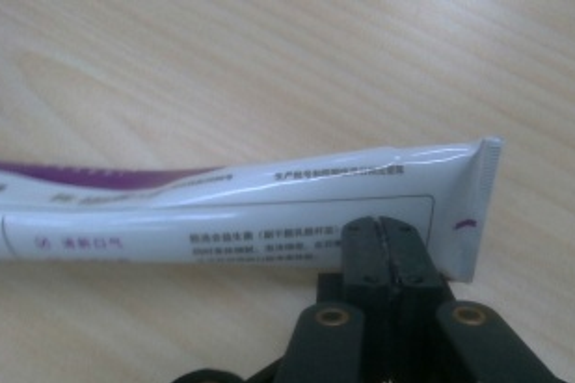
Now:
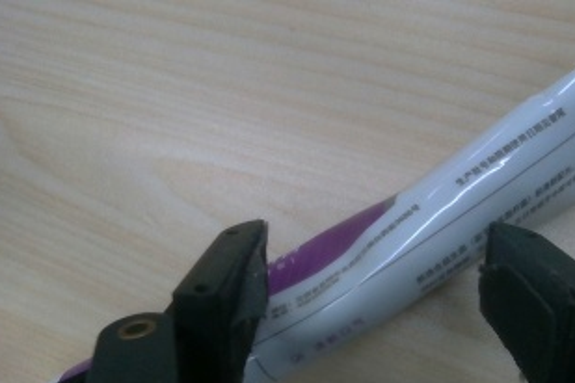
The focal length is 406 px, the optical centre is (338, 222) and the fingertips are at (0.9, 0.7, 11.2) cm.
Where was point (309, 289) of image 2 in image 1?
[102, 196]
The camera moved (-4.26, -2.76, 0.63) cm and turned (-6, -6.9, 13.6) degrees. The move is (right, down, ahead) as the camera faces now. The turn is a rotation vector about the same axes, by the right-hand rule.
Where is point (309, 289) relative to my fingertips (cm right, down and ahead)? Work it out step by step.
Same point in image 1: (102, 196)
Lens distortion: small
With the camera's turn undone = (102, 196) rotated by (6, 6.9, -13.6) degrees = (158, 204)
Disparity in x = 158 − 309 = -151 px
Pixels from centre = 158 − 338 = -180 px
Depth = (focal length × move right − pixels from centre × move ahead) / disparity = (406 × (-4.26) − (-180) × 0.63) / (-151) = (-1729.56 − (-113.4)) / (-151) = -1616.16 / (-151) = 10.7 cm
Right of the camera = (x − centre x) × depth / focal length = (309 − 338) × 10.7 / 406 = -0.8 cm
Down from the camera = (y − centre y) × depth / focal length = (289 − 222) × 10.7 / 406 = 1.8 cm
From the fingertips = (right, down, depth) − fingertips = (-0.8, 1.8, 10.7) − (0.9, 0.7, 11.2) = (-1.7, 1.1, -0.5) cm
If I closed now, would that point be between the fingertips? yes
